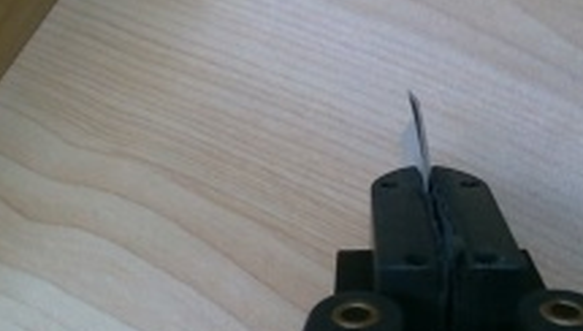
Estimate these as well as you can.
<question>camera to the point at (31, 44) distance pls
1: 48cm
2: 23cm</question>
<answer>2</answer>
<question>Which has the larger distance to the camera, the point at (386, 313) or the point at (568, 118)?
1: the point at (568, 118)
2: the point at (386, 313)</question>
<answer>1</answer>
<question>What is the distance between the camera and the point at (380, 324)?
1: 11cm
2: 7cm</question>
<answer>2</answer>
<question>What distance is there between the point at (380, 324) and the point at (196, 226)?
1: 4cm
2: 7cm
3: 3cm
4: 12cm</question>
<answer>4</answer>
